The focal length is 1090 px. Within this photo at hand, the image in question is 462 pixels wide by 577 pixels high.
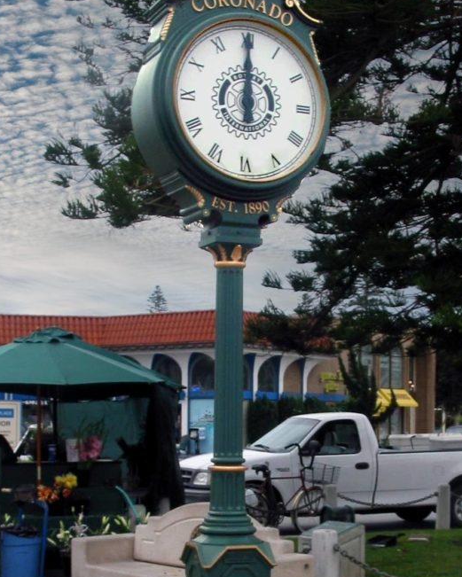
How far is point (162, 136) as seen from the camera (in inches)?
210

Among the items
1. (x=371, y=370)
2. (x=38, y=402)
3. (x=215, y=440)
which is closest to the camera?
(x=215, y=440)

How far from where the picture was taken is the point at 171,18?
5.43m

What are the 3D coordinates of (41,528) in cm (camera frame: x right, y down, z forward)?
(-199, 251, 1126)

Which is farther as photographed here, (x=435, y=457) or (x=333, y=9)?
(x=435, y=457)

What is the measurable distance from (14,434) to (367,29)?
15.4 meters

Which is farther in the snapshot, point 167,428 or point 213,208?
point 167,428

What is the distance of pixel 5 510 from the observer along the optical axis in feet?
39.3

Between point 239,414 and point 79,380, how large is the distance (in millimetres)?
6814

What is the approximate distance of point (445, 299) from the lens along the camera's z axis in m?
12.2

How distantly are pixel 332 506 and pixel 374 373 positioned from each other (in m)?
24.2

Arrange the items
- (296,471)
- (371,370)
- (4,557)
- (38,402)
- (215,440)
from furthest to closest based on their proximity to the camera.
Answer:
(371,370), (296,471), (38,402), (4,557), (215,440)

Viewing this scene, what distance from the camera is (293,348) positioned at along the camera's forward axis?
644 inches

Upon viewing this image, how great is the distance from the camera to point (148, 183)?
12815 mm

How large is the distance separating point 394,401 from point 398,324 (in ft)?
76.1

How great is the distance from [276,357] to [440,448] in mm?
24129

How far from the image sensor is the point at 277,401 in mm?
41469

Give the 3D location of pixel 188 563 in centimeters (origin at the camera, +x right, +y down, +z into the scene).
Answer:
(-21, 134, 524)

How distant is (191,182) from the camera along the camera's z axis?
5361 mm

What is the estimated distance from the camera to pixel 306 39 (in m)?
5.77

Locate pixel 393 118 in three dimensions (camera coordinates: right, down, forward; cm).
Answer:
(194, -202, 1323)

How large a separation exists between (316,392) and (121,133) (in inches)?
1417

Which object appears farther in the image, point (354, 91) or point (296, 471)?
point (296, 471)
